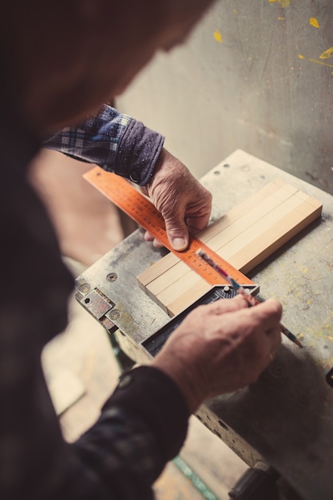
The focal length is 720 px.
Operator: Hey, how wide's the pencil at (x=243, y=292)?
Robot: about 0.7 centimeters
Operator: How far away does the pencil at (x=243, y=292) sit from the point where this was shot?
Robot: about 82.5 centimeters
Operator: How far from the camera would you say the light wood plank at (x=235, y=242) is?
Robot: about 94.6 centimeters
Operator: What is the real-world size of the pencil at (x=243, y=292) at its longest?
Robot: about 16.2 centimeters
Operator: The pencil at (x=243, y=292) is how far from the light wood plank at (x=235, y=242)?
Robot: about 13.4 centimeters
